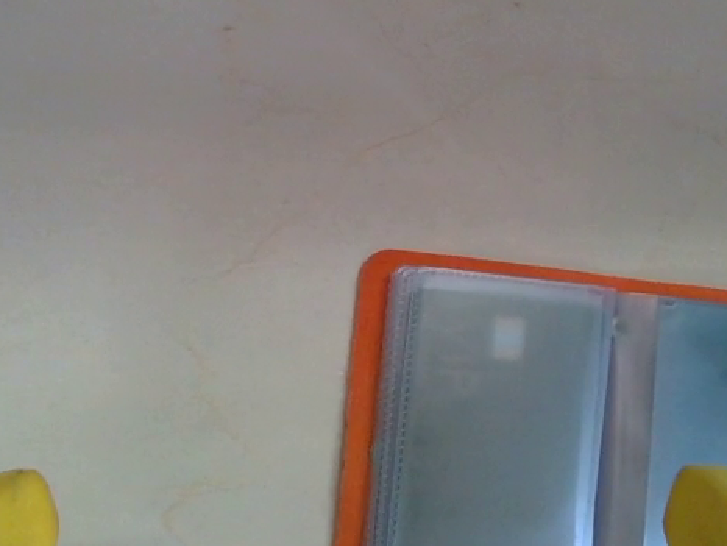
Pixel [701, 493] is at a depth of 8.6 centimetres.
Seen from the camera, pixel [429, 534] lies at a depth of 15.7 centimetres.
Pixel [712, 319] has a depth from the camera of 18.4 centimetres.
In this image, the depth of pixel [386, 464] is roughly 15.5 centimetres.
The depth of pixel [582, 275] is 17.4 centimetres.
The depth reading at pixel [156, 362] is 14.2 centimetres.
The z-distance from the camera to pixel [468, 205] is 16.6 centimetres.
